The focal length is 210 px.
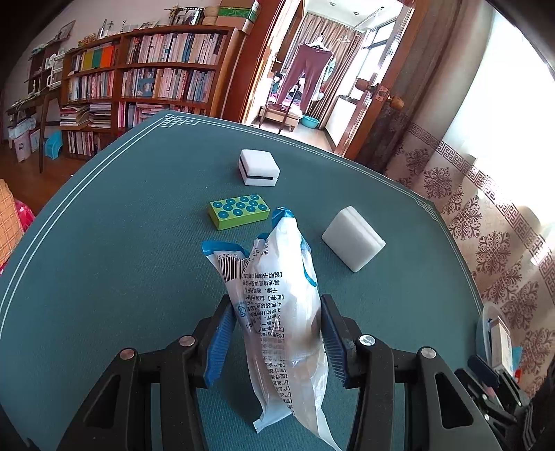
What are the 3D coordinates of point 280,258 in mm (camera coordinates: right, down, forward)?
(0, 7, 99)

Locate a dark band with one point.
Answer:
(260, 177)

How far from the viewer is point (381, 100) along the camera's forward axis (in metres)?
0.53

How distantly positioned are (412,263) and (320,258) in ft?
0.58

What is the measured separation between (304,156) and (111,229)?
1.148 feet

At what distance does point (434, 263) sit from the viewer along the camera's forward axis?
31.6 cm

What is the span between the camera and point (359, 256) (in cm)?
21.9

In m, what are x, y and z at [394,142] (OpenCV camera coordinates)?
(0.533, -0.470, 0.804)

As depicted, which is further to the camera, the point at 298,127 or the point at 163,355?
the point at 298,127

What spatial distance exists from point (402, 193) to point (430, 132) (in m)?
0.48

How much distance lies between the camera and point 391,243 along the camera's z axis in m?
0.30

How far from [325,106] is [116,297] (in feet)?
15.21

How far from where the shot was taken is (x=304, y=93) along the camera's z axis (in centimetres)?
213.4

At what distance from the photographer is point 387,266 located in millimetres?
264

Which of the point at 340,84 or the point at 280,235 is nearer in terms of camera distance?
the point at 280,235

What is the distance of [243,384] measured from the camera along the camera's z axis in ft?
0.42

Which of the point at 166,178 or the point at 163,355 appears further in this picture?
the point at 166,178

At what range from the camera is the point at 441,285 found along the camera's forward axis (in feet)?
0.93
